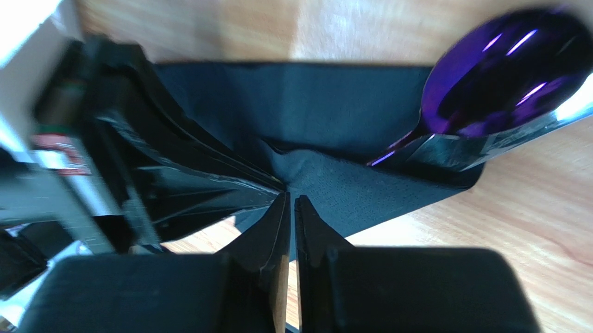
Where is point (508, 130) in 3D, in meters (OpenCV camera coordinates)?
(0.082, -0.013, 0.112)

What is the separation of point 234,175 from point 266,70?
59mm

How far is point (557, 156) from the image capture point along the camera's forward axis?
11.7 cm

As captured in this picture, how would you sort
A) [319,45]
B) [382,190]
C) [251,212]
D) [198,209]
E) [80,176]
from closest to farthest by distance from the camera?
1. [80,176]
2. [319,45]
3. [382,190]
4. [198,209]
5. [251,212]

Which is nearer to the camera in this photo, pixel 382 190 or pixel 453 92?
pixel 453 92

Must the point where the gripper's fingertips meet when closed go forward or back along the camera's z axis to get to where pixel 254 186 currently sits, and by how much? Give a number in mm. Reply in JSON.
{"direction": "forward", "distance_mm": 26}

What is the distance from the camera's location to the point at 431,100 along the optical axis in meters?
0.12

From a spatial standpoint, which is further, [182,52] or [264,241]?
[182,52]

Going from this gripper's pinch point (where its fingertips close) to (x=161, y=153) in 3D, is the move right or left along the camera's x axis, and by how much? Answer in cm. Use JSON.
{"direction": "left", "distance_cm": 5.4}

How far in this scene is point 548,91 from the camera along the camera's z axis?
0.331 ft

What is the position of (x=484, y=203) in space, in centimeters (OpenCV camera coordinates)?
(9.2, 1.8, 14.3)

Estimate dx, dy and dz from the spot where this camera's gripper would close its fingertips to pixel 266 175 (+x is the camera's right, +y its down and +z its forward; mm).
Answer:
(-16, -11, 41)

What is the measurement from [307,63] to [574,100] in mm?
102

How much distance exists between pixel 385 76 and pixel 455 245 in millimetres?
104

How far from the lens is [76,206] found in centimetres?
11.8

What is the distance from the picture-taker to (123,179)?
12.6 cm

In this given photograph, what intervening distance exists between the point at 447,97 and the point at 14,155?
0.519 ft

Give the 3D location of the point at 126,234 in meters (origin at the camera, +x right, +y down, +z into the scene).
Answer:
(-0.086, 0.036, 0.154)

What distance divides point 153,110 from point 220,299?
120mm

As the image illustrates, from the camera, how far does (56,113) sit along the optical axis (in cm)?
9.7

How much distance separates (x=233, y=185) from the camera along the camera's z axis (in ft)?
0.56

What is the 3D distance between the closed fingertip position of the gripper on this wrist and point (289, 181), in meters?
0.04

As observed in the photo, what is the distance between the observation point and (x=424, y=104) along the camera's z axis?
12.6cm

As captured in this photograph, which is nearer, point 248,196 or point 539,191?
point 539,191

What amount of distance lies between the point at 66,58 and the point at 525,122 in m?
0.18

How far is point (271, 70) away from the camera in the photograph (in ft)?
0.51

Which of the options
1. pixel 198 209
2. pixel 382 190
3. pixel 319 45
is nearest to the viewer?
pixel 319 45
